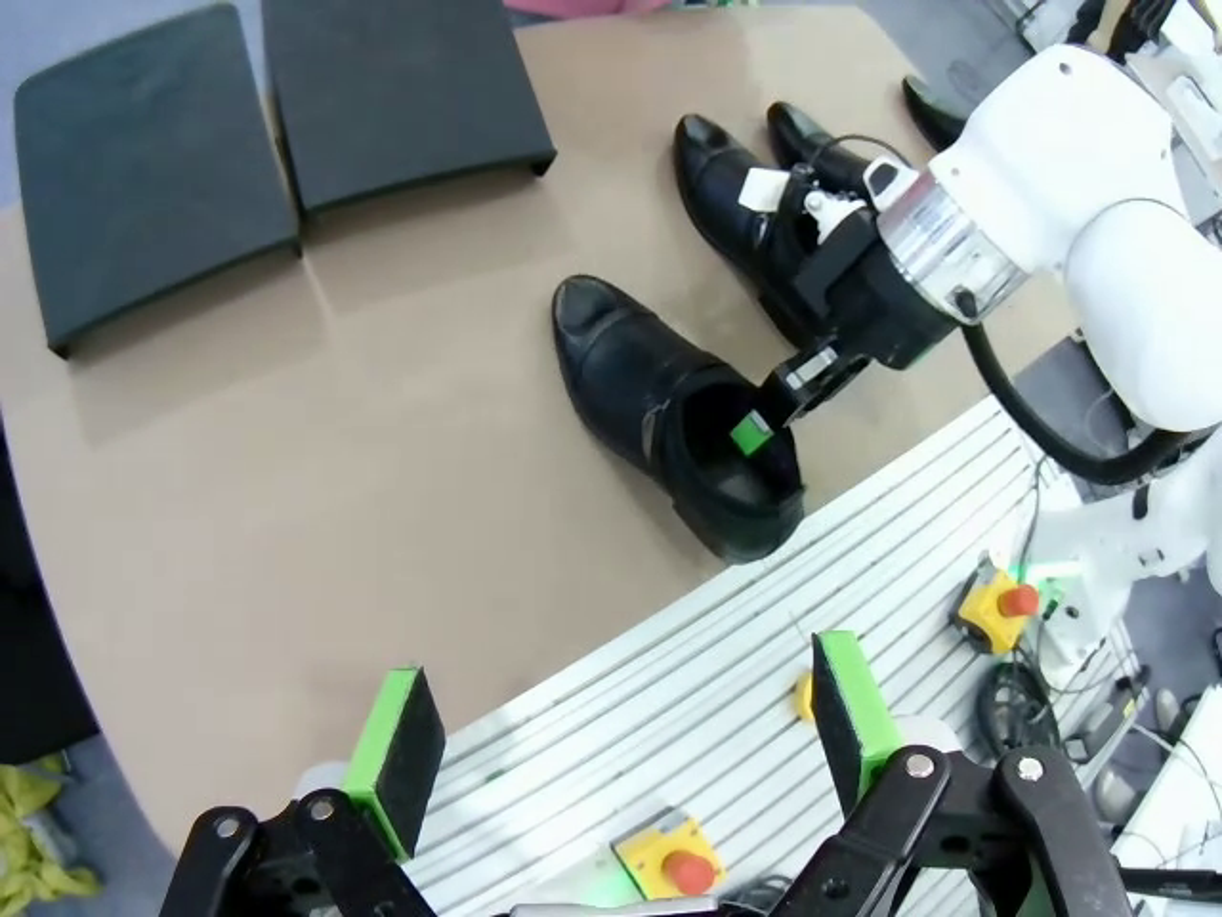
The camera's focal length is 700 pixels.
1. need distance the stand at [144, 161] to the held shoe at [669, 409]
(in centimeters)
It's about 44.2 cm.
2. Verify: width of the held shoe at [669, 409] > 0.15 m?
no
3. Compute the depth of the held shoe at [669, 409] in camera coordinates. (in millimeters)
About 458 mm from the camera.
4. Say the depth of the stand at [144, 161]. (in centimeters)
Maybe 40.4 cm.
